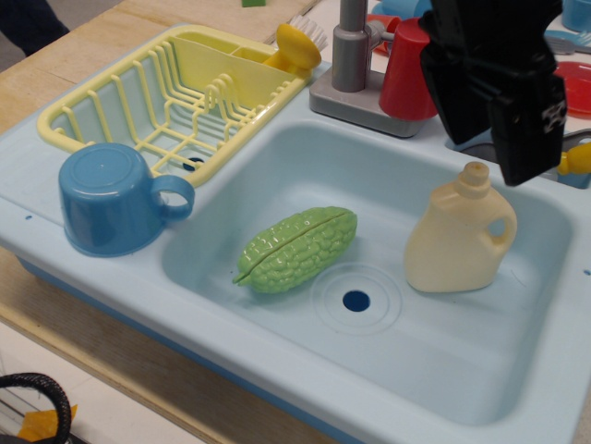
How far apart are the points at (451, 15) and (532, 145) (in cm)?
7.0
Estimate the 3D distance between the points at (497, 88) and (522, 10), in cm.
3.3
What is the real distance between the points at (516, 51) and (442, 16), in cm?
3.7
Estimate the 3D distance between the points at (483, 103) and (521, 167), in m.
0.065
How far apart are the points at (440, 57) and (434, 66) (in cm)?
0.5
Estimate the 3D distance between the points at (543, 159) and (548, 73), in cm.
6.0
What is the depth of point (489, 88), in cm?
25.7
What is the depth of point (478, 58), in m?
0.240
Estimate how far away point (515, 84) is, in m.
0.234
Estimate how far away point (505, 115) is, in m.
0.235
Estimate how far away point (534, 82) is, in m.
0.224
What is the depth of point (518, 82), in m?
0.234
